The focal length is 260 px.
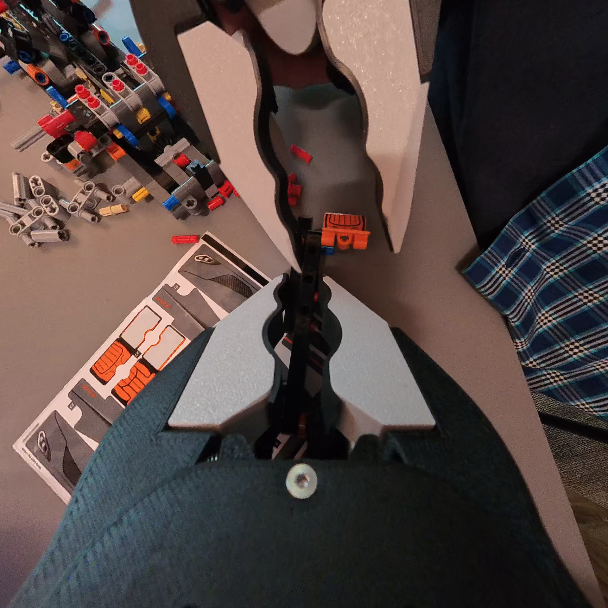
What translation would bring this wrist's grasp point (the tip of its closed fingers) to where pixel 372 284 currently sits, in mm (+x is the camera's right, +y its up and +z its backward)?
(41, -4, -3)

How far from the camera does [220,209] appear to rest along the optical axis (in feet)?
0.53

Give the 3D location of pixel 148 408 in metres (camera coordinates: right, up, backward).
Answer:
(-0.041, -0.027, -0.067)

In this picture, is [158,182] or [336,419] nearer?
[336,419]

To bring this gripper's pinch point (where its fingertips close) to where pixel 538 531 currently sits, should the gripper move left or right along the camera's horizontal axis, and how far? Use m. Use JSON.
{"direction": "right", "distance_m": 0.042}

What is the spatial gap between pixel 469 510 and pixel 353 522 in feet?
0.07

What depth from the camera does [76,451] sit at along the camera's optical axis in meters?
0.14

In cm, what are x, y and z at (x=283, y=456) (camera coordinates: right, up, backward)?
(-1.1, -8.3, -13.8)

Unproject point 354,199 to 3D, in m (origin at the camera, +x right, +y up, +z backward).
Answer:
(0.032, 0.067, -0.163)

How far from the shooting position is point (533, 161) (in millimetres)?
130

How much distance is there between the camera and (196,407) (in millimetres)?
67

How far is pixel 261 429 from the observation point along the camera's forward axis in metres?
0.07

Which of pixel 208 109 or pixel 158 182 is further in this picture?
pixel 158 182

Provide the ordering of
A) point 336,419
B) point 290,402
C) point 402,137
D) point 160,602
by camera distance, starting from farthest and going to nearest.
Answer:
1. point 290,402
2. point 402,137
3. point 336,419
4. point 160,602

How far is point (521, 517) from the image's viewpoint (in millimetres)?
48

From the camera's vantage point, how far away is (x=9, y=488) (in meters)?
0.14

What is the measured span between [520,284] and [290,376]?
13.4 centimetres

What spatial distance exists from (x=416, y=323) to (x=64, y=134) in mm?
232

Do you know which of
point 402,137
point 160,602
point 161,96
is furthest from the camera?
point 161,96

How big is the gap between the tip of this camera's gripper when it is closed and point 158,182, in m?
0.11

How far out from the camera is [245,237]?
0.16m

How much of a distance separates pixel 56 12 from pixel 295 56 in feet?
0.50

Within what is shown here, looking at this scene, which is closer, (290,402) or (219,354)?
(219,354)

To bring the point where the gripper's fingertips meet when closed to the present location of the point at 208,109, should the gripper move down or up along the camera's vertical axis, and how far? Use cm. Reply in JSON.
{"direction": "up", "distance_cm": 6.1}

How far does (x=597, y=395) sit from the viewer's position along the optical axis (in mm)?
140

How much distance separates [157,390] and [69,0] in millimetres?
229

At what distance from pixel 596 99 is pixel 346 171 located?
0.369 ft
